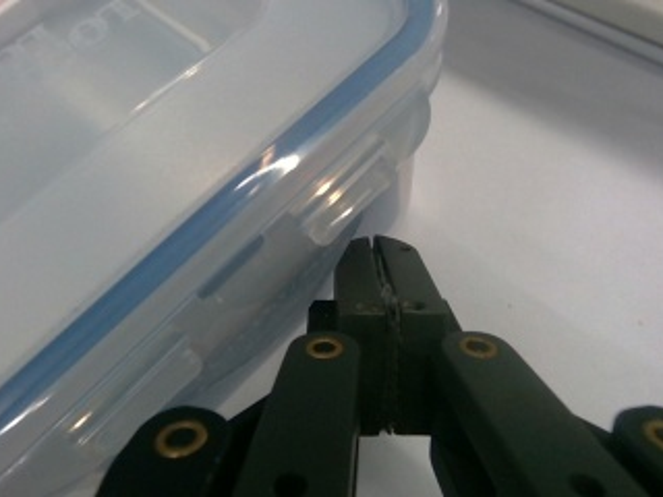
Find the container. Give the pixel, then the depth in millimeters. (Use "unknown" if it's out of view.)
(104, 187), 161 millimetres

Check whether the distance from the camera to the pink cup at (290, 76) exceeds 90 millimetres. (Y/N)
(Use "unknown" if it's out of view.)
unknown

